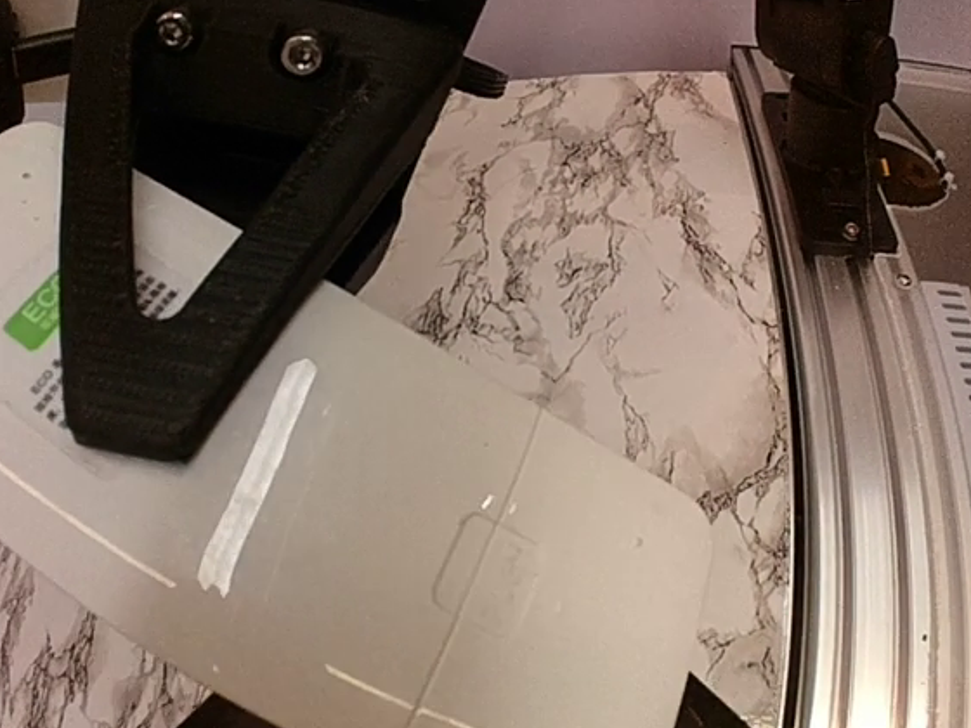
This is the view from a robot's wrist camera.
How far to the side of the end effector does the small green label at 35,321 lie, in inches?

2.0 left

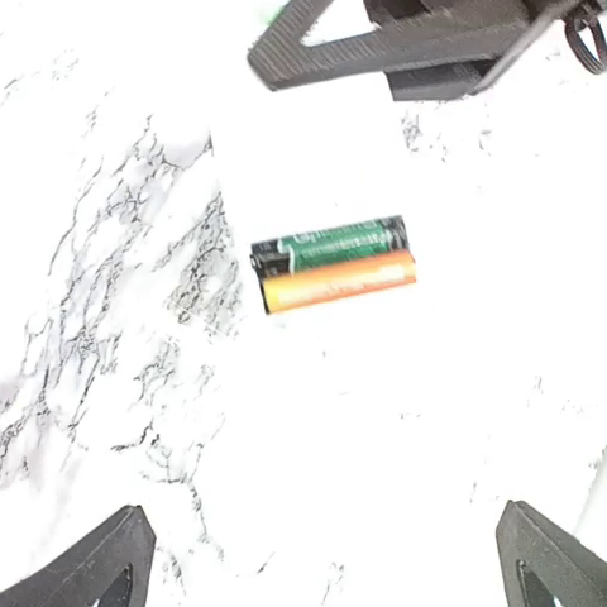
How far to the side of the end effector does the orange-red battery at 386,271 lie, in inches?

0.7 right

